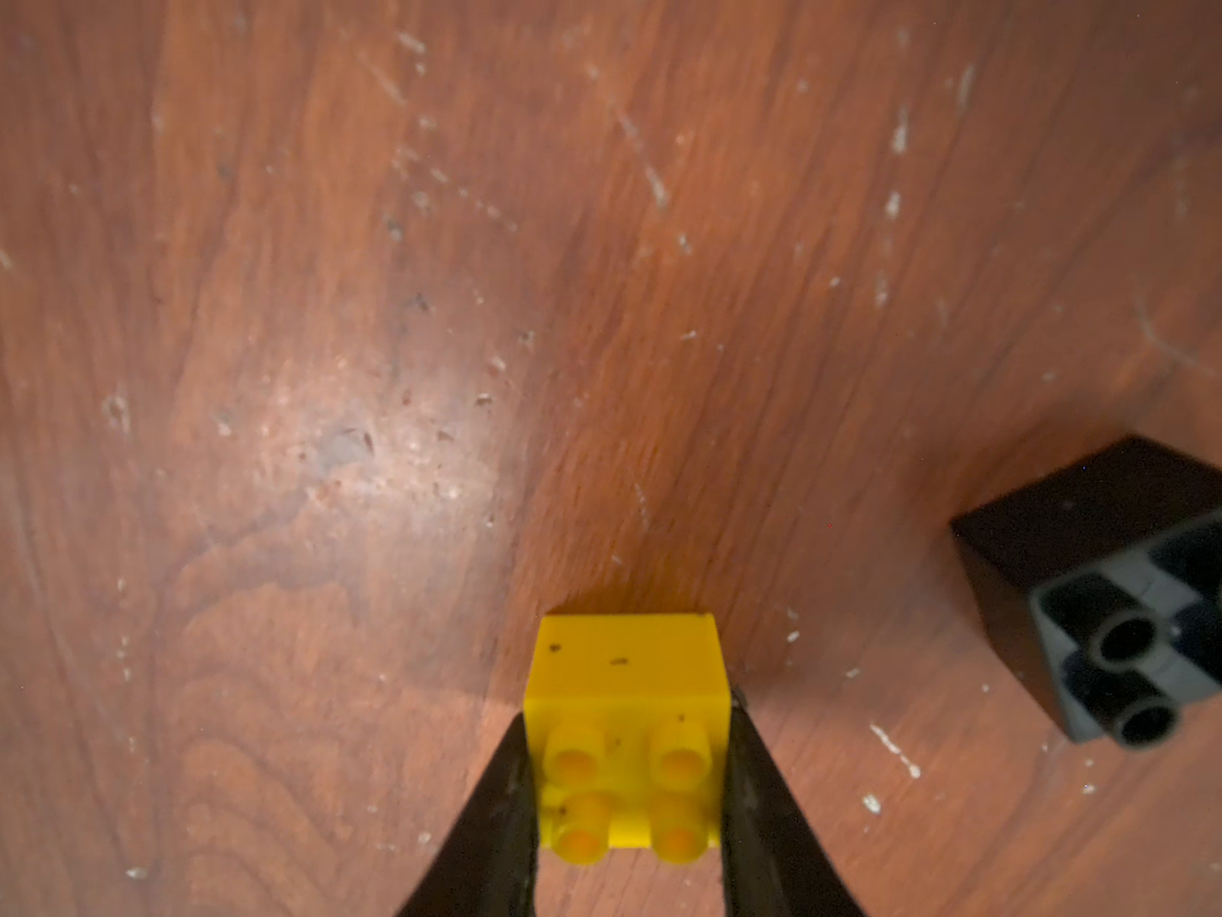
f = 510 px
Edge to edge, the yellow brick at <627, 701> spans 0.029 metres.
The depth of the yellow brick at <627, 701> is 0.075 metres.
